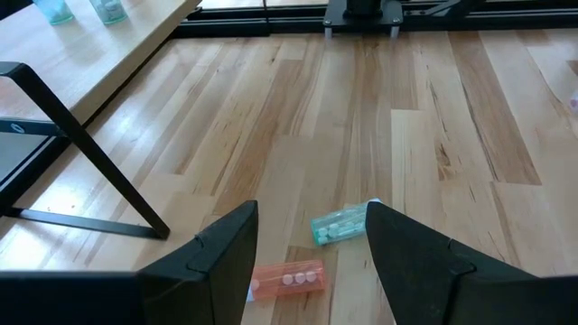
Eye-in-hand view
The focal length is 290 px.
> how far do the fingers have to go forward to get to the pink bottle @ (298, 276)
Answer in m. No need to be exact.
Approx. 0.09 m.
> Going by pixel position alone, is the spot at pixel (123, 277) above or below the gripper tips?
Below.
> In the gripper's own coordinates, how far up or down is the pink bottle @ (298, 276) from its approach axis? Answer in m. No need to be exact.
0.10 m down.
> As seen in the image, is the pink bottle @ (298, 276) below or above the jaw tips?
Below.
